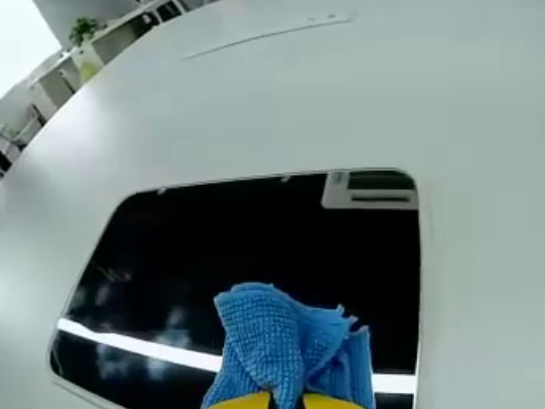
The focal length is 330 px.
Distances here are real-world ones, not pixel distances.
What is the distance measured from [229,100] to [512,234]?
0.290m

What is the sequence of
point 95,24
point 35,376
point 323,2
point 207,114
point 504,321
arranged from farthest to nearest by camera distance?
point 95,24 > point 323,2 > point 207,114 > point 35,376 > point 504,321

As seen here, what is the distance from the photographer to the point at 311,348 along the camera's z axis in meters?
0.109

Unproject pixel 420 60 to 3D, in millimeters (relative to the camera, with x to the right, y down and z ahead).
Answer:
(146, -147, 286)

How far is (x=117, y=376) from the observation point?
6.02 inches

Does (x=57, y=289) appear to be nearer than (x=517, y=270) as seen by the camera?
No

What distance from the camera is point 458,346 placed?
116 millimetres

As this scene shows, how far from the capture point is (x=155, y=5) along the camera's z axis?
3227 millimetres

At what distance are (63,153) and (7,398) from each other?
0.392m

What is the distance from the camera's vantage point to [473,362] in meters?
0.109

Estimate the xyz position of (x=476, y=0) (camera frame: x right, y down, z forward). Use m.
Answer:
(0.341, -0.361, 0.408)

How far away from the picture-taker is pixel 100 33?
316.2cm

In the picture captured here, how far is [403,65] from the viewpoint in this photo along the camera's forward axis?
288 millimetres

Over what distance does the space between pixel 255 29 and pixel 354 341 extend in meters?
0.557

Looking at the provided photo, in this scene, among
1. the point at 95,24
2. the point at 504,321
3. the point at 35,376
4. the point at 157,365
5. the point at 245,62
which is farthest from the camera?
the point at 95,24

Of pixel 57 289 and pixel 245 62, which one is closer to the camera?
pixel 57 289

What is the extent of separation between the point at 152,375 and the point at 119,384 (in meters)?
0.025

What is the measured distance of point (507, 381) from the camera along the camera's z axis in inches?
3.81

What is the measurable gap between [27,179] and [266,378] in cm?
57.9

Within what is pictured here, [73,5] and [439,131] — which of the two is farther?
[73,5]

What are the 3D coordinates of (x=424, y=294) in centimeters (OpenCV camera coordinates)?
(6.9, 3.9, 13.5)

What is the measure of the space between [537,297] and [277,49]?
406 millimetres

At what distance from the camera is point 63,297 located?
8.67 inches
